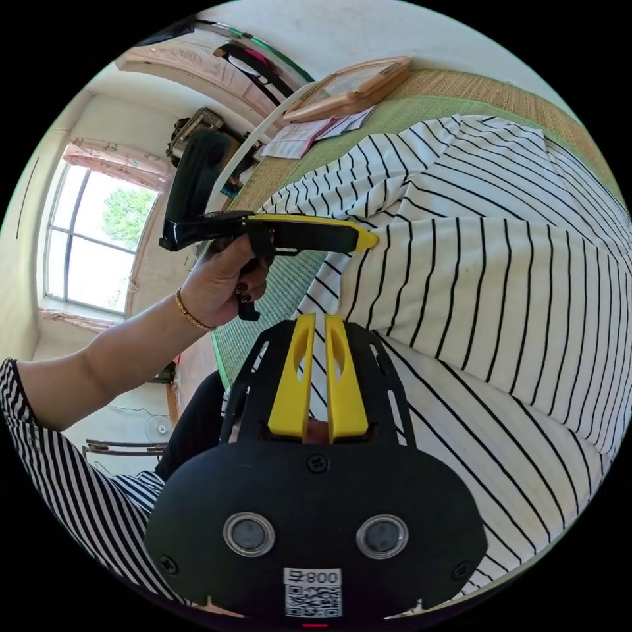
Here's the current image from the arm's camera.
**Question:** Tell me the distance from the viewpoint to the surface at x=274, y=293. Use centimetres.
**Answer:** 37.5

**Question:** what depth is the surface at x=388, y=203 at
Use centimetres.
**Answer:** 23.2

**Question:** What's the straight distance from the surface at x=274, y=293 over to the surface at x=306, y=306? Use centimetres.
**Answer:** 9.9

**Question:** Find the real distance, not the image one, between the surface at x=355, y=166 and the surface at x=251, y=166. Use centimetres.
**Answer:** 209.5

